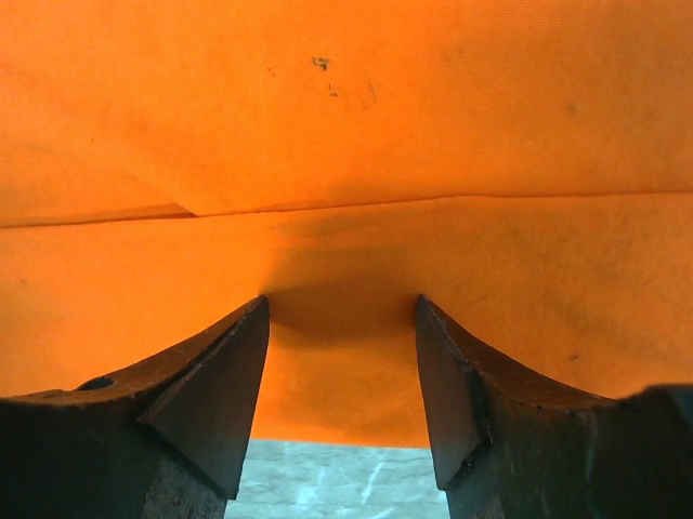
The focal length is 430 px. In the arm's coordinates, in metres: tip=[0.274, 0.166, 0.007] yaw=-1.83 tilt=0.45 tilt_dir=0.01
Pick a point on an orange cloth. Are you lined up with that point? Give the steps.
Orange cloth: pixel (177, 110)
Spot straight below the gripper: (340, 307)
Error right in the image ≈ -0.052 m
Error up in the image ≈ 0.066 m
Image right, in the arm's axes = (cos(yaw), sin(yaw)) = (cos(-1.83), sin(-1.83)) = (-0.256, -0.967)
Image up, in the arm's axes = (-sin(yaw), cos(yaw)) = (0.967, -0.256)
Move = error right × image right + error up × image up = -0.052 × (-0.256, -0.967) + 0.066 × (0.967, -0.256) = (0.077, 0.033) m
Goal = tip + move = (0.274, 0.166) + (0.077, 0.033) = (0.351, 0.199) m
Length of the move = √(0.077² + 0.033²) = 0.084 m
Lined up (within 0.02 m)? 0.084 ≥ 0.02, so no
